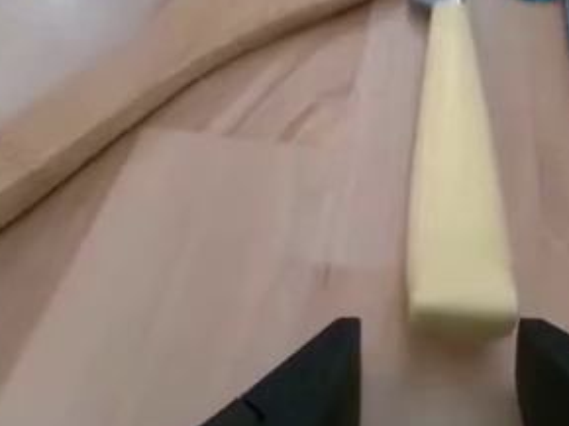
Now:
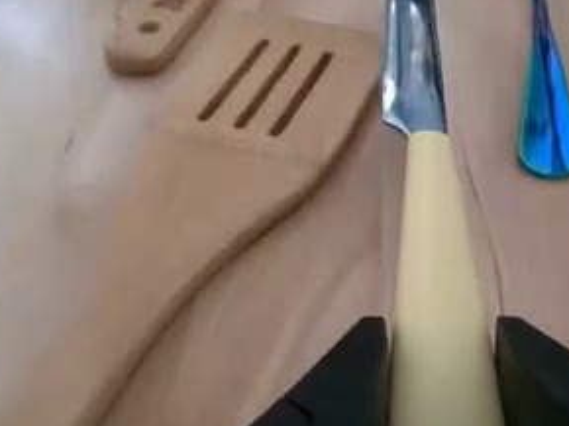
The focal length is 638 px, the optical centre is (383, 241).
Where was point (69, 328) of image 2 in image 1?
[83, 48]
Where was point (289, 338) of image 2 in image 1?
[276, 74]
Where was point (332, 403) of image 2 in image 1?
on the gripper
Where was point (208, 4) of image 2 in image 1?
out of view
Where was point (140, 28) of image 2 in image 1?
out of view
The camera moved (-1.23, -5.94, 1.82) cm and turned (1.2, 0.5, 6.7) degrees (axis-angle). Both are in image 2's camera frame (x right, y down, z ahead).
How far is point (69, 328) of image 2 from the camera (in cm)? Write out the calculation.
In image 1: (83, 48)
Lens distortion: small
Without the rotation = (83, 48) rotated by (-1.2, -0.5, -6.7) degrees = (58, 98)
Shift in y = 98 - 328 = -230 px
Pixels from centre = 98 - 241 = -143 px
Depth = (focal length * move down - pixels from centre * move ahead) / shift = (638 * (-5.94) - (-143) * 1.82) / (-230) = (-3789.72 - (-260.26)) / (-230) = -3529.46 / (-230) = 15.3 cm
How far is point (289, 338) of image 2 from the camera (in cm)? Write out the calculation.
In image 1: (276, 74)
Lens distortion: small
Without the rotation = (276, 74) rotated by (-1.2, -0.5, -6.7) degrees = (253, 102)
Shift in y = 102 - 338 = -236 px
Pixels from centre = 102 - 241 = -139 px
Depth = (focal length * move down - pixels from centre * move ahead) / shift = (638 * (-5.94) - (-139) * 1.82) / (-236) = (-3789.72 - (-252.98)) / (-236) = -3536.74 / (-236) = 15.0 cm
